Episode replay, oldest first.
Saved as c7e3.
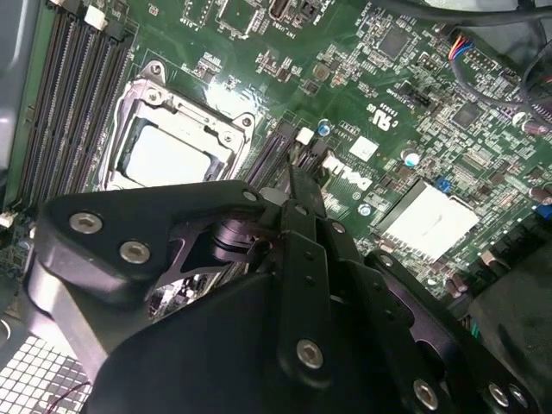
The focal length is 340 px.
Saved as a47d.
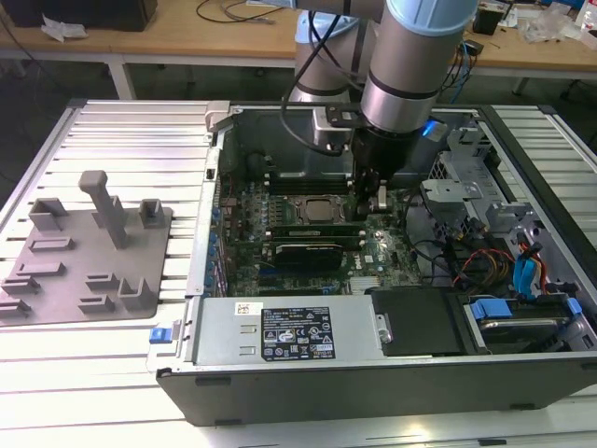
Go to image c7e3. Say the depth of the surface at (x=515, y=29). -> 0.168 metres
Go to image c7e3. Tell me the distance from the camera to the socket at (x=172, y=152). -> 0.200 metres
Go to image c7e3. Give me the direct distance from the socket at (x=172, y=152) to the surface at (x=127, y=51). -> 0.057 metres
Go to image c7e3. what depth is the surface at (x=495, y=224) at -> 0.223 metres
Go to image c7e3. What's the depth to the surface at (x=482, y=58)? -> 0.174 metres
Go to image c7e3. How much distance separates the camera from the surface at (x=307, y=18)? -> 0.168 metres
